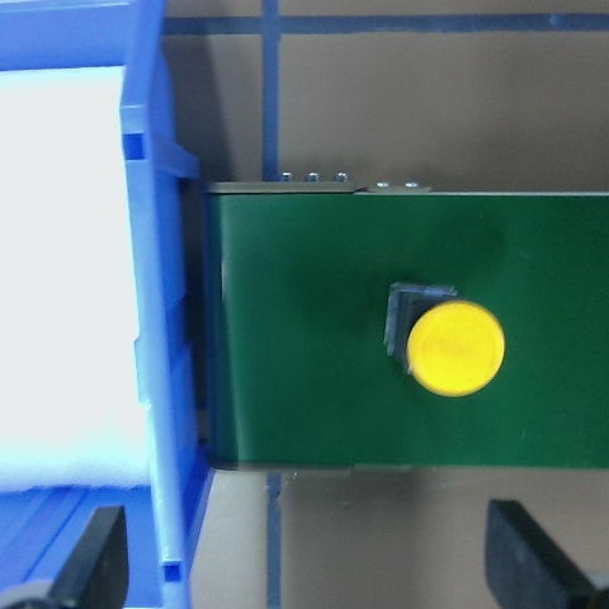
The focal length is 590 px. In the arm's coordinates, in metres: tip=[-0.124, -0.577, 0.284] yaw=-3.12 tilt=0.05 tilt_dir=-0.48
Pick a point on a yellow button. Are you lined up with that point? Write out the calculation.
Yellow button: pixel (457, 343)
Going straight down, the gripper lands at: (295, 391)
Gap right in the picture ≈ 0.068 m
Gap up in the picture ≈ 0.034 m
Picture right, in the arm's axes = (cos(yaw), sin(yaw)) = (cos(-3.12), sin(-3.12)) = (-1.000, -0.022)
Picture up, in the arm's axes = (-sin(yaw), cos(yaw)) = (0.022, -1.000)
Move = gap right × picture right + gap up × picture up = 0.068 × (-1.000, -0.022) + 0.034 × (0.022, -1.000) = (-0.067, -0.035) m
New position = tip + move = (-0.124, -0.577) + (-0.067, -0.035) = (-0.191, -0.612) m
Distance to move = √((-0.067)² + (-0.035)²) = 0.076 m
Lined up (within 0.02 m)? 0.076 ≥ 0.02, so no
